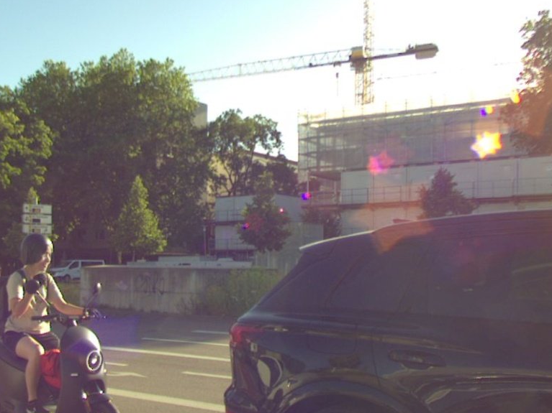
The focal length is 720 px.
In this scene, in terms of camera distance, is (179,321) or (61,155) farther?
(61,155)

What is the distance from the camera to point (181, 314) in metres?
16.3

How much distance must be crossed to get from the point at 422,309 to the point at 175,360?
23.4 ft

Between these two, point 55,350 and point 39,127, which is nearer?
point 55,350

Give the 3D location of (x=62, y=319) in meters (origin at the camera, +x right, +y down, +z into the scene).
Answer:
(-1.63, 0.84, 5.24)

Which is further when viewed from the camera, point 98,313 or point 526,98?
point 526,98

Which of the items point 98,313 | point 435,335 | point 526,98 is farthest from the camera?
point 526,98

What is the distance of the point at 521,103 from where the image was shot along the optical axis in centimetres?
6497

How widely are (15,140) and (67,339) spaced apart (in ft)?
211

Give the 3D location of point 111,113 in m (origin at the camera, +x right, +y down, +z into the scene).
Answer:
(-18.23, -9.93, 77.62)

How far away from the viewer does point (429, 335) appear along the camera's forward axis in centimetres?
320

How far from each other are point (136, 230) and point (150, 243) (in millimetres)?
1104

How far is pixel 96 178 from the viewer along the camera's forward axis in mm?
72331

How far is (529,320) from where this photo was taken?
3145 millimetres

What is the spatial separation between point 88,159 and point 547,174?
139 ft

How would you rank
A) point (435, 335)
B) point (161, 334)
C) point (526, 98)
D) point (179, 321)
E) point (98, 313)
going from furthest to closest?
point (526, 98), point (179, 321), point (161, 334), point (98, 313), point (435, 335)

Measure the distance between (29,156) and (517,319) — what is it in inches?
2495

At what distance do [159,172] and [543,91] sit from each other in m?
38.4

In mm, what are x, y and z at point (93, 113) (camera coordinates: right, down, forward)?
(-20441, -10108, 78497)

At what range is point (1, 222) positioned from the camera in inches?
2365

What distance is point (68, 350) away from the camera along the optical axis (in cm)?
564

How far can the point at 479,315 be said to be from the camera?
322 cm

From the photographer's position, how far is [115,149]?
2865 inches
